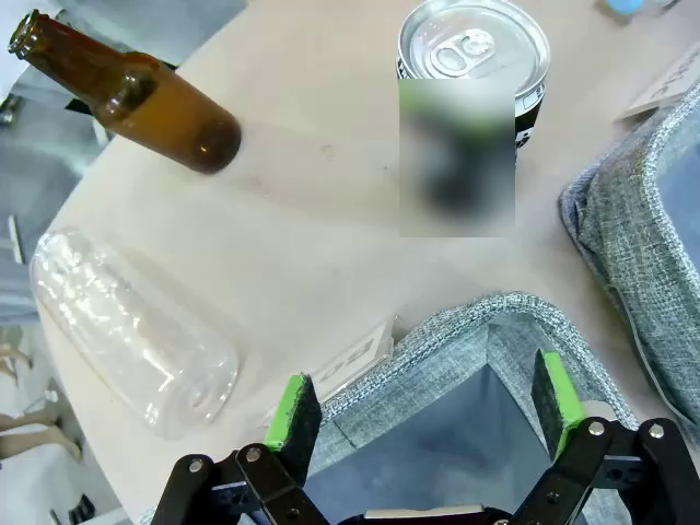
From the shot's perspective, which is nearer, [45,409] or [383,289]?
[383,289]

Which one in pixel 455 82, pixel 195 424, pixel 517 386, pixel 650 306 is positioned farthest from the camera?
pixel 195 424

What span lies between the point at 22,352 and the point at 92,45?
2142mm

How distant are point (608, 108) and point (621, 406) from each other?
0.199m

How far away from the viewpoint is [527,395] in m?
0.208

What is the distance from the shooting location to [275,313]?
0.272m

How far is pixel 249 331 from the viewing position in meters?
0.276

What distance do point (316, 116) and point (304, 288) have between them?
0.415 ft

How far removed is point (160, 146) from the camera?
23.9 cm

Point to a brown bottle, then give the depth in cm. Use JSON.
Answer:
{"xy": [143, 98], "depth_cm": 19.9}

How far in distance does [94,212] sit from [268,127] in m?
0.209

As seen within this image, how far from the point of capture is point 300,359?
0.863ft

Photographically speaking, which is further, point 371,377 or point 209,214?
point 209,214

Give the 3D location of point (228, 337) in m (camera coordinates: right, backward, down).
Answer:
(-0.091, -0.282, 0.051)

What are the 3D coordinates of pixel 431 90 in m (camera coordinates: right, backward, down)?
(0.028, -0.126, -0.061)

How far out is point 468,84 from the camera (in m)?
0.120

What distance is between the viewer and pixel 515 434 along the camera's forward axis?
0.211 metres

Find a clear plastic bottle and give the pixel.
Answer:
[131,328]

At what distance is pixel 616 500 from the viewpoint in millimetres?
173
